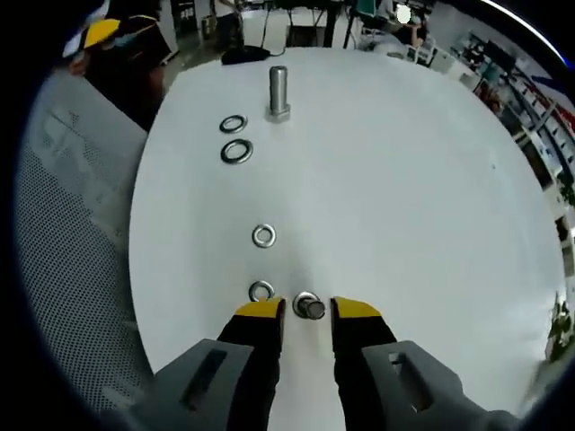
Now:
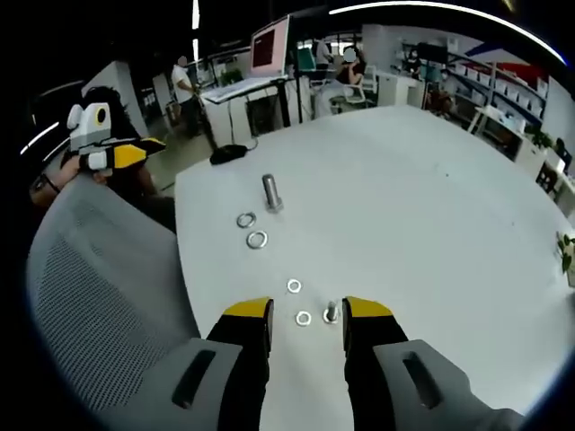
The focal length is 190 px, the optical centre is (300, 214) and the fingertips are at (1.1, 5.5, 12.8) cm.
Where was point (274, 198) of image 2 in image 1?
[280, 102]
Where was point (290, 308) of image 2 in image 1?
[250, 270]
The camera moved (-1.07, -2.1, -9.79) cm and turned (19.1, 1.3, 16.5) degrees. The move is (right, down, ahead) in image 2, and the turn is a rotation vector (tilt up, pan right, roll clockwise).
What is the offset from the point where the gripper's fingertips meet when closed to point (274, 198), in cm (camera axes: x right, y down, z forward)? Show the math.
Match in image 1: (280, 102)
Lens distortion: too large to triangulate
Estimated depth ~ 31.6 cm
Right of the camera = (x - centre x) * depth / focal length = (274 - 300) * 31.6 / 190 = -4.3 cm
Down from the camera = (y - centre y) * depth / focal length = (198 - 214) * 31.6 / 190 = -2.7 cm
Offset = (right, down, depth) - fingertips = (-4.3, -2.7, 31.6) - (1.1, 5.5, 12.8) = (-5.4, -8.2, 18.8) cm
Between the fingers? no
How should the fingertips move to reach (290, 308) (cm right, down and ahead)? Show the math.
Match in image 1: (250, 270)
Lens distortion: too large to triangulate
Estimated depth ~ 21.4 cm
Right of the camera ~ -1.2 cm
Down from the camera ~ 11.6 cm
Offset = (right, down, depth) - fingertips = (-1.2, 11.6, 21.4) - (1.1, 5.5, 12.8) = (-2.3, 6.1, 8.6) cm
Between the fingers? no
